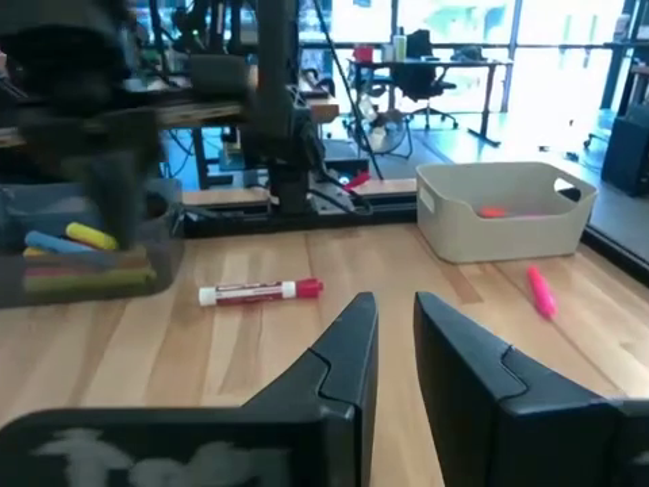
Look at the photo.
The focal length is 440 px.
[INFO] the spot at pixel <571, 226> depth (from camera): 48.9 cm
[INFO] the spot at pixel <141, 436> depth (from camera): 3.6 cm
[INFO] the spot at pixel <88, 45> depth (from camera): 23.2 cm
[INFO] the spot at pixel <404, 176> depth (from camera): 321.4 cm
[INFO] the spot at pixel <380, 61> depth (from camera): 366.4 cm
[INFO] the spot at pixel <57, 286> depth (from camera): 44.4 cm
